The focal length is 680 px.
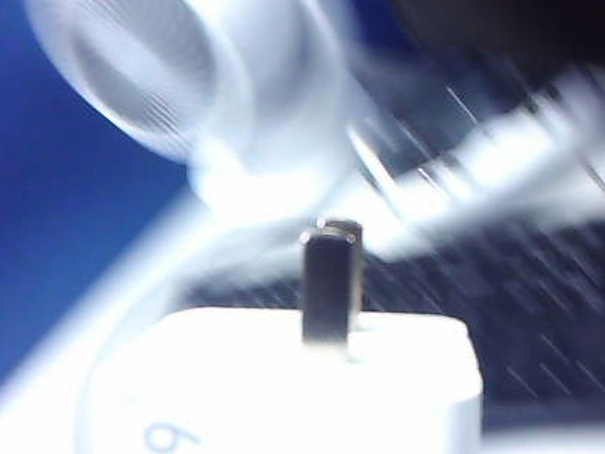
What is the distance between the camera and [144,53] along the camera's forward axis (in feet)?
1.846

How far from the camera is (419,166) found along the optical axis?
499mm

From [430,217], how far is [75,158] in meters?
0.380

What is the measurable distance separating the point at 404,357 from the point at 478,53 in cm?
35.0

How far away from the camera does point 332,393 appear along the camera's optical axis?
77 millimetres

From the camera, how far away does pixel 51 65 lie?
64.9cm

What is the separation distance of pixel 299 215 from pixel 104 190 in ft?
0.697

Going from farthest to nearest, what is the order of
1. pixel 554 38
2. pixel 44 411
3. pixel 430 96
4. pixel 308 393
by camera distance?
pixel 44 411, pixel 430 96, pixel 554 38, pixel 308 393

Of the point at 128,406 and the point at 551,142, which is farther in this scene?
the point at 551,142

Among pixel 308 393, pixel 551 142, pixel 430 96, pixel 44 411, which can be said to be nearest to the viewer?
pixel 308 393

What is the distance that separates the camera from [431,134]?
51.9cm

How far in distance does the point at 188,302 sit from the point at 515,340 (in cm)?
29.3

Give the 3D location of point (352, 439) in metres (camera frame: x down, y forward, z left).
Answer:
(0.024, 0.078, -0.006)

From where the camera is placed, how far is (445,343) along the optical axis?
0.095 m

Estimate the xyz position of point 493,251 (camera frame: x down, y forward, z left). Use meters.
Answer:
(0.017, 0.445, -0.127)

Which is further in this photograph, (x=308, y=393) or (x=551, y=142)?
(x=551, y=142)

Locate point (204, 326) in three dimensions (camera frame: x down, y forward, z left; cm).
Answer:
(1.4, 10.0, 1.4)

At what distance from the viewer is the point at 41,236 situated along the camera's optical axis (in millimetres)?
703

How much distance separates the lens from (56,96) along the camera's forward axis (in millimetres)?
660

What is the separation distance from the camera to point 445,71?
1.855ft

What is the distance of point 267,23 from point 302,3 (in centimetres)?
4.5
